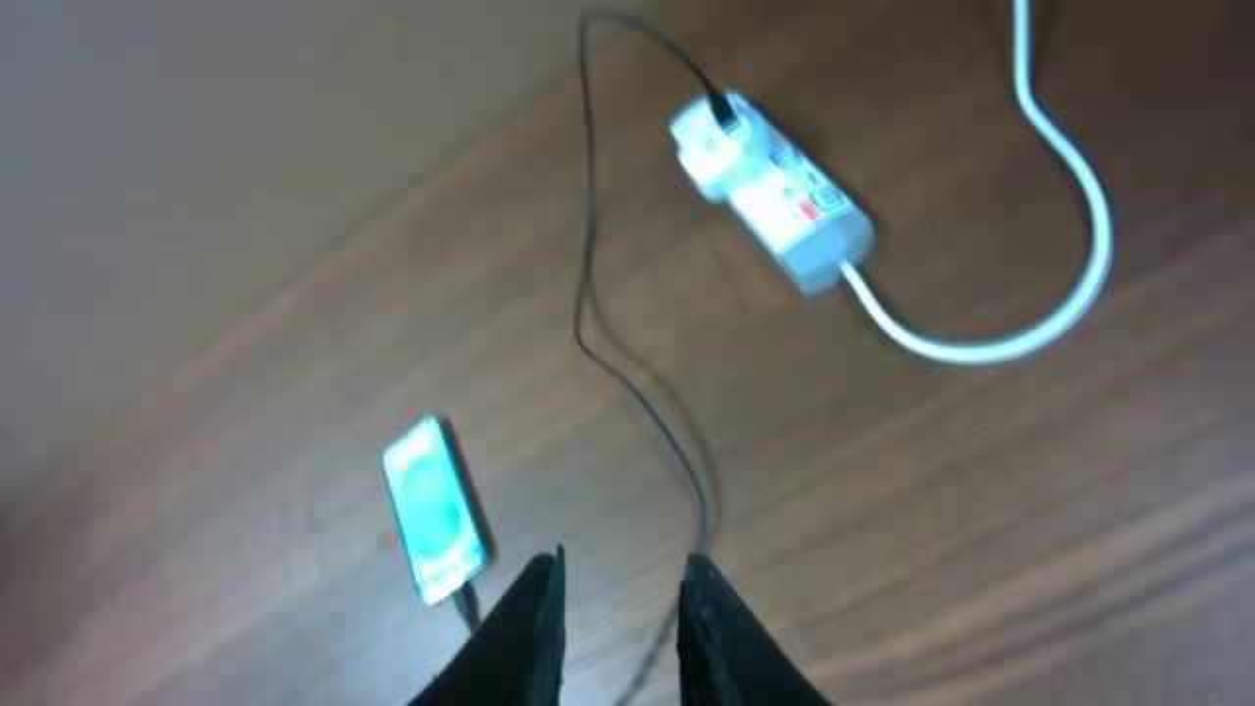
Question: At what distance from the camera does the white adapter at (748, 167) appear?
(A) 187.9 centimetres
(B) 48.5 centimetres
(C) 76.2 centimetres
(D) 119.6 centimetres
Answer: (B) 48.5 centimetres

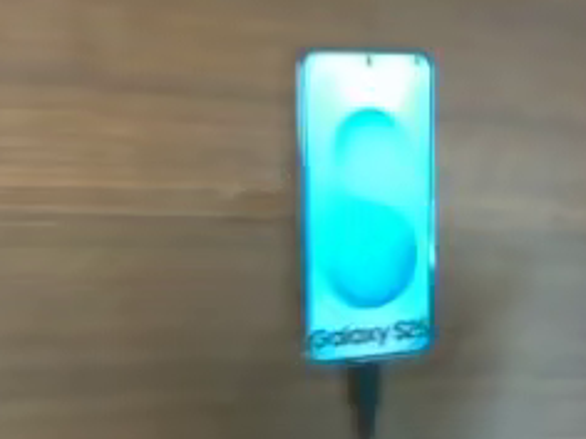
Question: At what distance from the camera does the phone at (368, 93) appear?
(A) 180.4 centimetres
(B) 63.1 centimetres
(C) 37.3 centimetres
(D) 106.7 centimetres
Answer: (C) 37.3 centimetres

